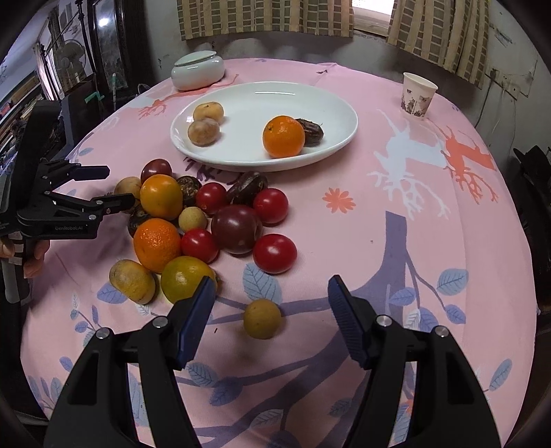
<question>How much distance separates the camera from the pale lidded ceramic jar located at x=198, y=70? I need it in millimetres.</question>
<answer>I'd say 377 millimetres.</answer>
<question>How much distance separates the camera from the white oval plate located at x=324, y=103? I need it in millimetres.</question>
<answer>I'd say 301 millimetres.</answer>
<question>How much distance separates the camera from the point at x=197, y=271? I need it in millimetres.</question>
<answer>I'd say 136 millimetres.</answer>
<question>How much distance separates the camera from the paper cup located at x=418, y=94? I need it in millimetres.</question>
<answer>I'd say 269 millimetres.</answer>
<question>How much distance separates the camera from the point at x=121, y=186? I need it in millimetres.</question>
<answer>I'd say 189 millimetres.</answer>
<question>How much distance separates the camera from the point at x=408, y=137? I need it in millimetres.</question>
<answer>I'd say 272 millimetres.</answer>
